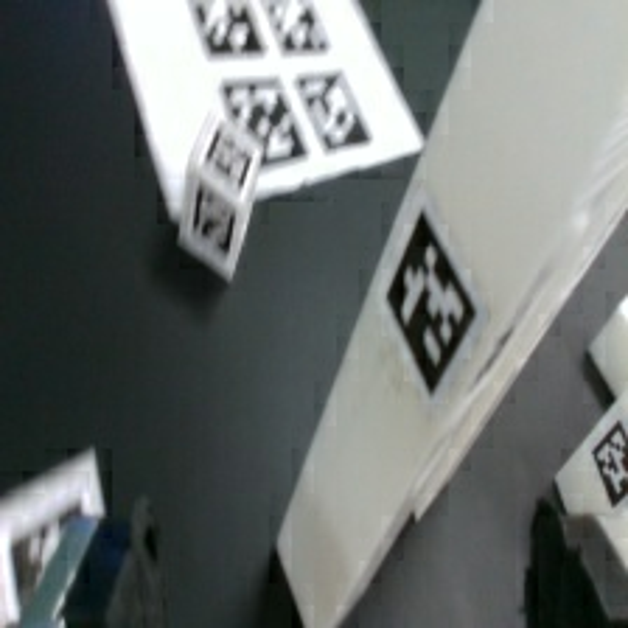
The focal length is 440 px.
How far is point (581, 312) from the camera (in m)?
0.352
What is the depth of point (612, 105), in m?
0.078
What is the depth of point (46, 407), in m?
0.179
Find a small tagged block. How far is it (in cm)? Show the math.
Position in the image: (222, 169)
Edge pixels: (188, 190), (251, 205)
Size in the image = √((251 - 188)² + (205 - 190)²) = 65 px
Actual size ≈ 3.1 cm
Depth = focal length × actual size / size in the image = 440 × 3.1 / 65 = 21.0 cm
